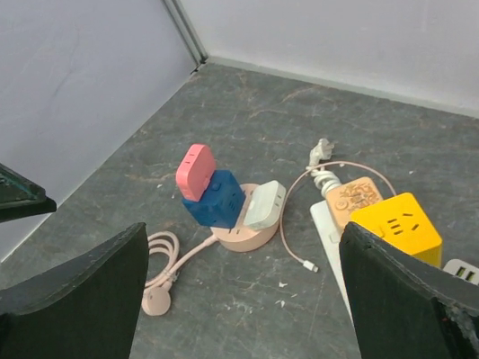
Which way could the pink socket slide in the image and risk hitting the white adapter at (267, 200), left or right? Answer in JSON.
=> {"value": "right"}
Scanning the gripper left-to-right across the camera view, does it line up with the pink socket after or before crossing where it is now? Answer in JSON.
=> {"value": "before"}
